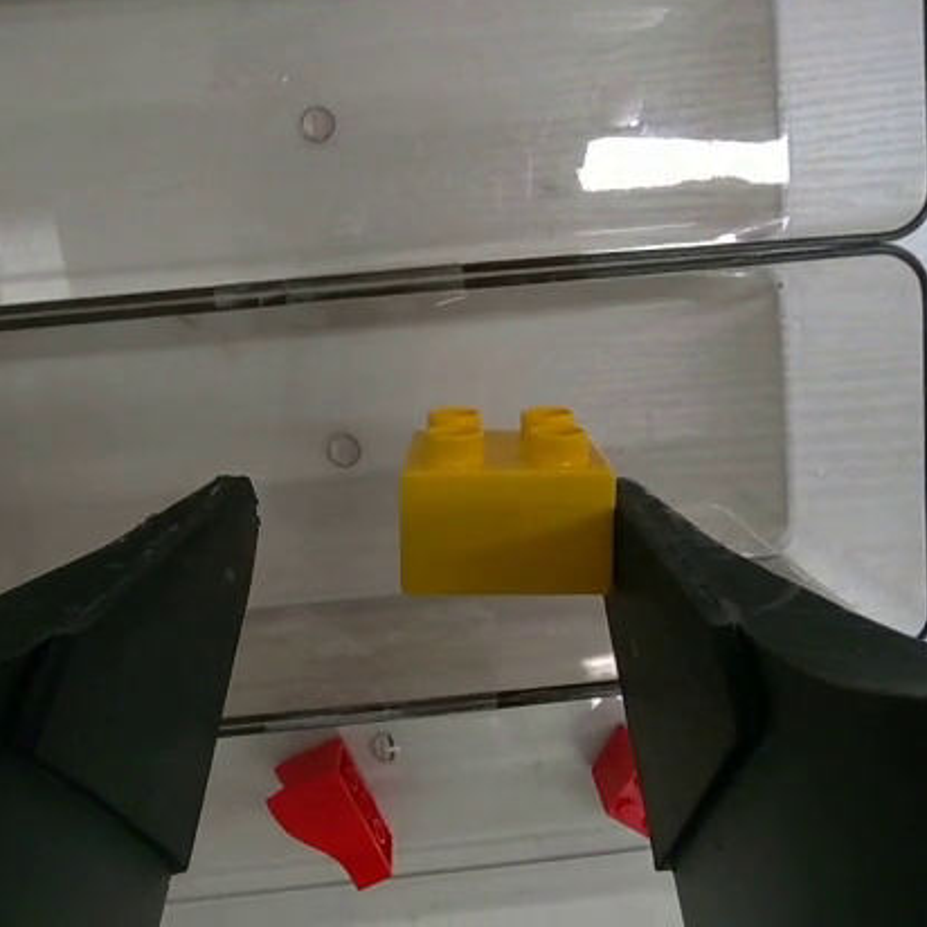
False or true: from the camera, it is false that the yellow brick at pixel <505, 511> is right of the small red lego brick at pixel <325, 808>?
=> False.
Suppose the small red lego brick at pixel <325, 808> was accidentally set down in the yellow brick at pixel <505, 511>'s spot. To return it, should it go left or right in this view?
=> Left.
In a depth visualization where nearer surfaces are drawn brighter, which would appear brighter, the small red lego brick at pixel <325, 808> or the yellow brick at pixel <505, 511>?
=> The yellow brick.
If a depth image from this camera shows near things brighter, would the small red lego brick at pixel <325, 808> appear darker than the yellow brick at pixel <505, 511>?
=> Yes.
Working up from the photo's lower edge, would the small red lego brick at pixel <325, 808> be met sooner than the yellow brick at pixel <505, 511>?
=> Yes.
